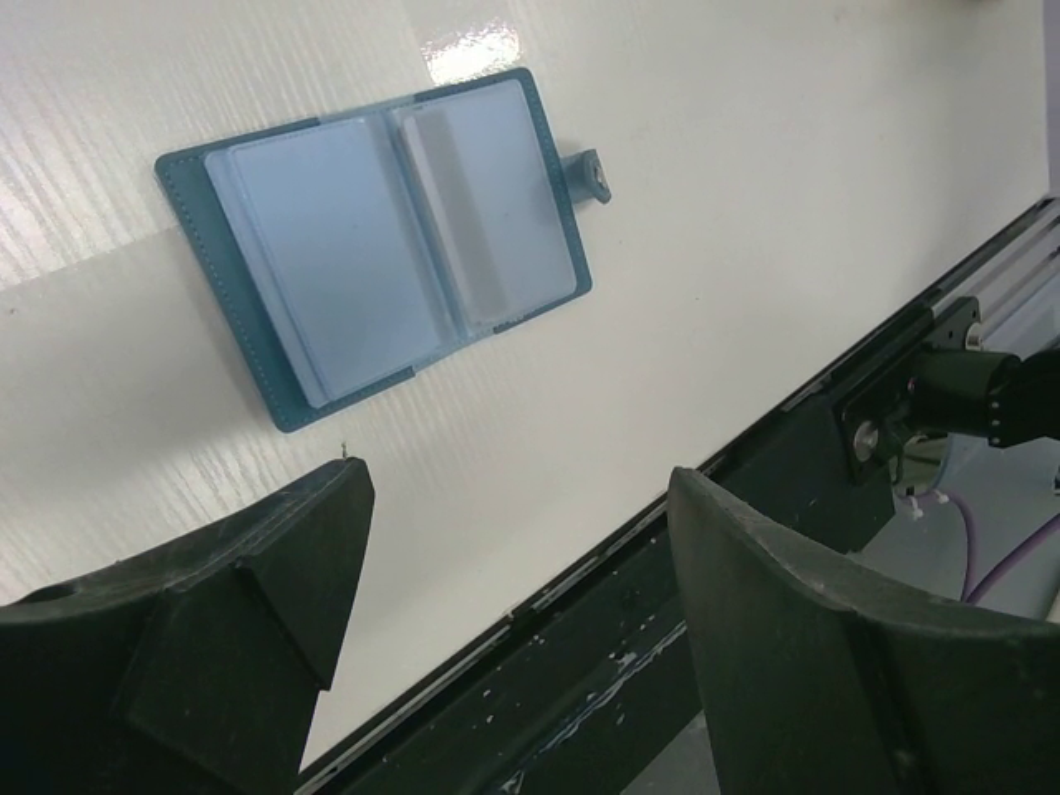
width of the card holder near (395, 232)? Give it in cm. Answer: 9.9 cm.
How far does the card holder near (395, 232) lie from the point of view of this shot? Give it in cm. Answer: 25.4 cm.
